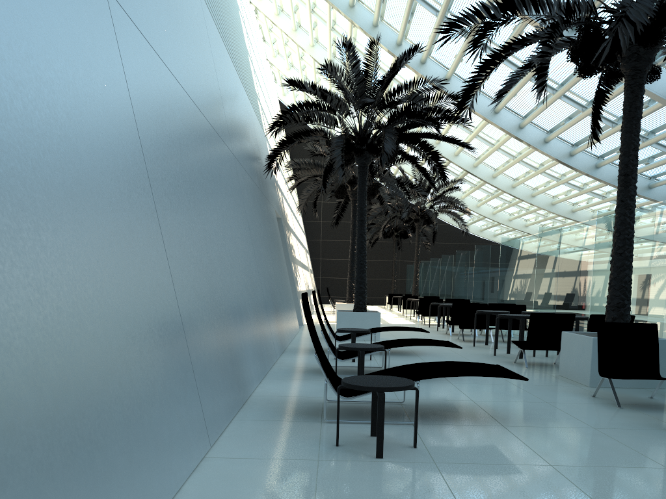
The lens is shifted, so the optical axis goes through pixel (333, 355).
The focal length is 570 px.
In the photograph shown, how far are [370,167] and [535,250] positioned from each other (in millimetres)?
4796

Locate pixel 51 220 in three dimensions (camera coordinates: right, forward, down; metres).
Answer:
(-1.20, 2.41, -0.57)

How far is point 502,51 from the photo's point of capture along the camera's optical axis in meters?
8.10

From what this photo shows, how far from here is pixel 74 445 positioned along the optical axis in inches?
87.9

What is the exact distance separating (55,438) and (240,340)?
4184mm

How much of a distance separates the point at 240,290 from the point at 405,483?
403 cm

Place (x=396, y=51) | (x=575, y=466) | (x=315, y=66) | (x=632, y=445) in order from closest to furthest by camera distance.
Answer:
(x=575, y=466)
(x=632, y=445)
(x=396, y=51)
(x=315, y=66)

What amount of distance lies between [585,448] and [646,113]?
521 inches

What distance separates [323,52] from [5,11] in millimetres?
24547

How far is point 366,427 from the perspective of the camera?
494cm

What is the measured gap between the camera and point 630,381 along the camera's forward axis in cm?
731

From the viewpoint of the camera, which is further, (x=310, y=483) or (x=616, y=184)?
(x=616, y=184)

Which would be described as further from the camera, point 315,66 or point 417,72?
point 315,66

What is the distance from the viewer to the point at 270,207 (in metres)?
13.9

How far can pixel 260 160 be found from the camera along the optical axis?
13529 mm

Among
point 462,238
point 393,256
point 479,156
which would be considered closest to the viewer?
point 479,156

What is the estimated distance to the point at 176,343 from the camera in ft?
12.7

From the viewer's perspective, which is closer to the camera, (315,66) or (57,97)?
(57,97)

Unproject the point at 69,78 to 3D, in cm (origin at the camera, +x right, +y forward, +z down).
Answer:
(-135, 291, -142)

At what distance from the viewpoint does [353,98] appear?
1252 centimetres

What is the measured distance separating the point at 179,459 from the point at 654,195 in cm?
2020

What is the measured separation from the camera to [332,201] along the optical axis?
122ft

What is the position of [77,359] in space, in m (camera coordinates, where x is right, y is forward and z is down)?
(-1.08, 2.40, 0.02)
